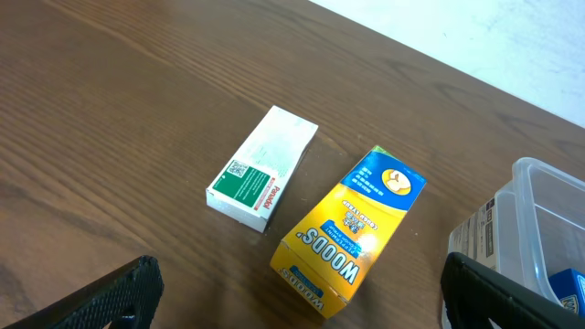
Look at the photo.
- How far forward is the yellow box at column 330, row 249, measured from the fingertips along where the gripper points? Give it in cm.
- 8.2 centimetres
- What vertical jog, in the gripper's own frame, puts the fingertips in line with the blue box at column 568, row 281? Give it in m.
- down by 0.119 metres
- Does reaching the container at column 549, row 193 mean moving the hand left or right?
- right
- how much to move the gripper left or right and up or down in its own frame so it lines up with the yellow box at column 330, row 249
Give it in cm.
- right by 2.4 centimetres, down by 6.5 centimetres
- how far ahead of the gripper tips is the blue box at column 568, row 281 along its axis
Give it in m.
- 0.104 metres
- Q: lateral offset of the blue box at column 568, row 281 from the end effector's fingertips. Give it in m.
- right by 0.223 metres
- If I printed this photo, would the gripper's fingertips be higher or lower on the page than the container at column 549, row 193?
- lower
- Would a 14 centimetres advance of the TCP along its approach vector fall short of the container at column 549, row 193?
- nope
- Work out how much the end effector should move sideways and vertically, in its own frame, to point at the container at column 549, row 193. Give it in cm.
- right by 18.7 centimetres, down by 4.1 centimetres
